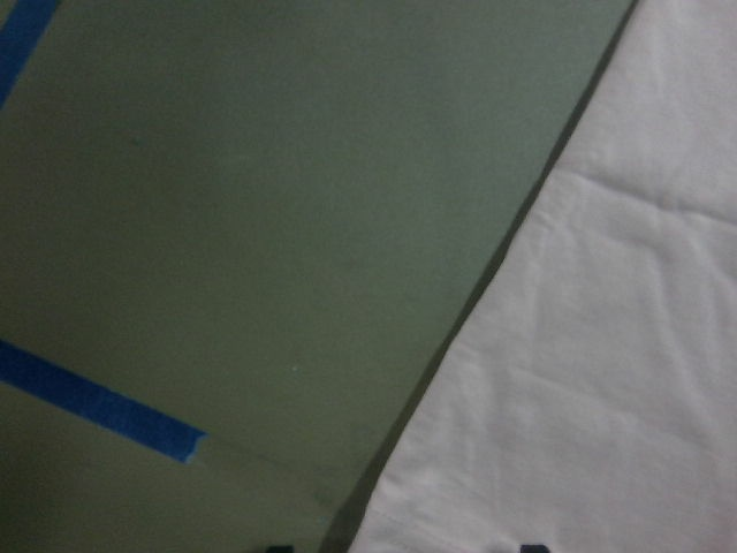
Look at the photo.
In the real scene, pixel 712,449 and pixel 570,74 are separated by 12.1 centimeters, point to point.
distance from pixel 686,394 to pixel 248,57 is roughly 16.3 centimeters
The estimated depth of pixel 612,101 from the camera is 16.0 centimeters.
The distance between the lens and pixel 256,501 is 15.1 centimeters.
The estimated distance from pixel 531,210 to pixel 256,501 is 11.5 centimeters.
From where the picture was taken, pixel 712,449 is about 16.2 centimeters away.
